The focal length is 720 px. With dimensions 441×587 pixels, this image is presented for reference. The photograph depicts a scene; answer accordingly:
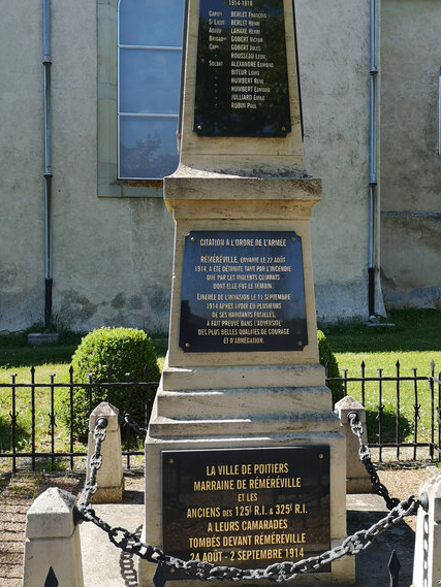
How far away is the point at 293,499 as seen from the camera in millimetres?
4042

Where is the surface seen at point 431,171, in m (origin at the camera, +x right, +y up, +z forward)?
(5.03, 2.91, 16.87)

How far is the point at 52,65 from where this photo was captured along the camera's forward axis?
12.7 m

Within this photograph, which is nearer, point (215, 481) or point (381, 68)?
point (215, 481)

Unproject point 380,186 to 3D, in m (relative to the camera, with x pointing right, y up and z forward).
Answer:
(3.79, 2.54, 16.77)

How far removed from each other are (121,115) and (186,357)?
9844 millimetres

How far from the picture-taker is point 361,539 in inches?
146

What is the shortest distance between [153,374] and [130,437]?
68 cm

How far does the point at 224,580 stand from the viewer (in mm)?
3965

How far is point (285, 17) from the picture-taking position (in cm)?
435

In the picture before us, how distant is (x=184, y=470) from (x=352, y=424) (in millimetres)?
1954

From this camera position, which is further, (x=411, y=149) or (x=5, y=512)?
(x=411, y=149)

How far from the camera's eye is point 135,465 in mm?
6720

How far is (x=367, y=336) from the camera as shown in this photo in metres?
12.5

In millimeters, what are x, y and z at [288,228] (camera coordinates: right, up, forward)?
(409, 391, 4281)

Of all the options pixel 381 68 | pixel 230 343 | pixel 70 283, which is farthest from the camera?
pixel 381 68

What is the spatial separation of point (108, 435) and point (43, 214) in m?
7.96

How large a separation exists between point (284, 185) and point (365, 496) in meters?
2.63

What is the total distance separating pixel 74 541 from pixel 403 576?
75.7 inches

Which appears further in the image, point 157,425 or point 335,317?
point 335,317

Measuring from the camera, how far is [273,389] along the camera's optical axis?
420 cm

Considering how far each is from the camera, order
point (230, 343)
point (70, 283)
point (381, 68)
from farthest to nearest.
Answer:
point (381, 68) → point (70, 283) → point (230, 343)

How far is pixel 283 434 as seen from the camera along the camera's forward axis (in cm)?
411
